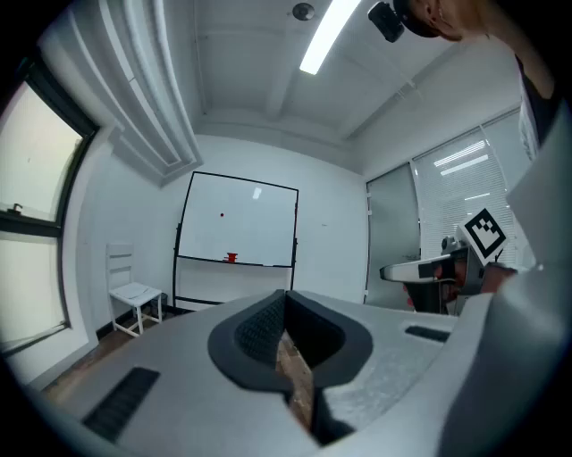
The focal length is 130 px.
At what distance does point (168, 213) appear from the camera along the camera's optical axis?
55.37 inches

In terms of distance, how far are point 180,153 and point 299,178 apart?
5.449 feet

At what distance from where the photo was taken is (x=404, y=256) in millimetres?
1523

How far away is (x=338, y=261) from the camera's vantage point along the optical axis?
1987 mm

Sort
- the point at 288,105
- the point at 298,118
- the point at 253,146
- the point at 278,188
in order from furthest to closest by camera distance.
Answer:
1. the point at 298,118
2. the point at 288,105
3. the point at 253,146
4. the point at 278,188

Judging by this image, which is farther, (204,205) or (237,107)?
(237,107)

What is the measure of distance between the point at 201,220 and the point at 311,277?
5.114ft

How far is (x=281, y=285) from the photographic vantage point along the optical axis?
1.695 meters

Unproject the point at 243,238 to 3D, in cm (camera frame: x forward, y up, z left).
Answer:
(133.7, -12.9, 42.4)

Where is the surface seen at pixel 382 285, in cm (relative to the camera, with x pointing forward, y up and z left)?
(178.0, -94.2, -153.5)

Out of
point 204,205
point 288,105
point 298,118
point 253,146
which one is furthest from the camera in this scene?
point 298,118

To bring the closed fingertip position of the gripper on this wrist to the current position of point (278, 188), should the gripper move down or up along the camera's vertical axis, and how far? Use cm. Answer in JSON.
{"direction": "up", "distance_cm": 48.1}

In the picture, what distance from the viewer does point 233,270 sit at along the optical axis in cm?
155.0

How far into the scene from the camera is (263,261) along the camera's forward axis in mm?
1368

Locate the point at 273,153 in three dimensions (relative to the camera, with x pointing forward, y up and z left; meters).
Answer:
(1.910, 1.100, 0.173)

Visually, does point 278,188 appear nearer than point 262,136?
Yes

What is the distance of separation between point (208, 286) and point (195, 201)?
1010mm

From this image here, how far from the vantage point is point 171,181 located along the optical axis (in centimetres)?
145.3

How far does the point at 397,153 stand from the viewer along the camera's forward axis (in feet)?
5.587

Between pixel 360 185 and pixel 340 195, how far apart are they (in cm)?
61.8

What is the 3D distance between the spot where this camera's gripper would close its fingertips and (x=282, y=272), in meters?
1.709

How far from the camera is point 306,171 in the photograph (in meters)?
2.021

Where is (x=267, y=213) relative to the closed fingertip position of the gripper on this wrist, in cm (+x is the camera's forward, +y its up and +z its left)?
(133.1, 18.7, 19.8)

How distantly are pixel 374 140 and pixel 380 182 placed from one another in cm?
93.4

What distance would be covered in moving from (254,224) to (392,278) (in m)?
1.314

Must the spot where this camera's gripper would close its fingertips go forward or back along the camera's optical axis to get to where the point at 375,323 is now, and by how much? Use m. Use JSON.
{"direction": "back", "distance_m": 0.056}

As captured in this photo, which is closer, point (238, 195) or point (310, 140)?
point (238, 195)
